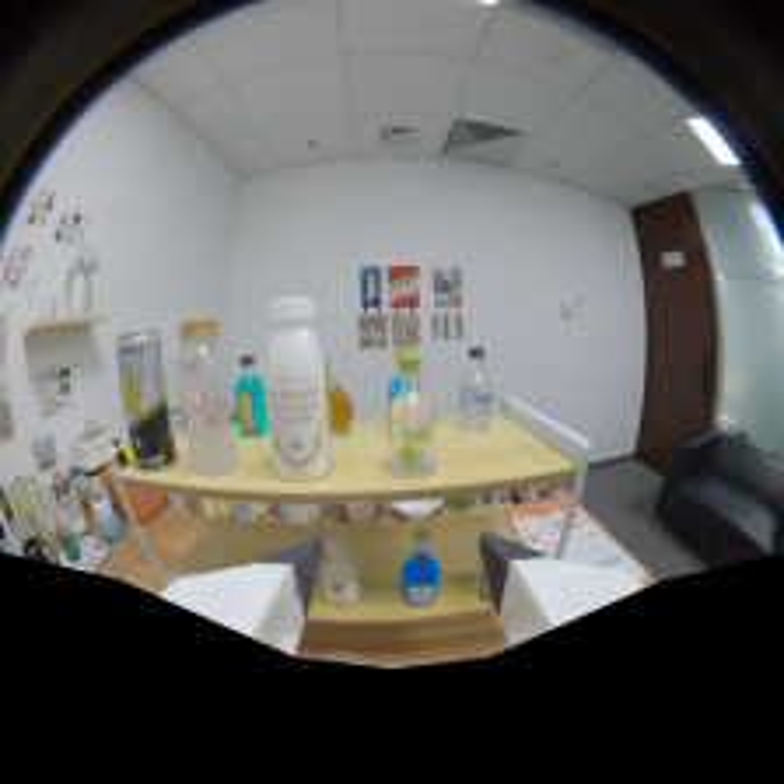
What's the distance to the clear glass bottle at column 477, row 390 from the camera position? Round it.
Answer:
34 cm
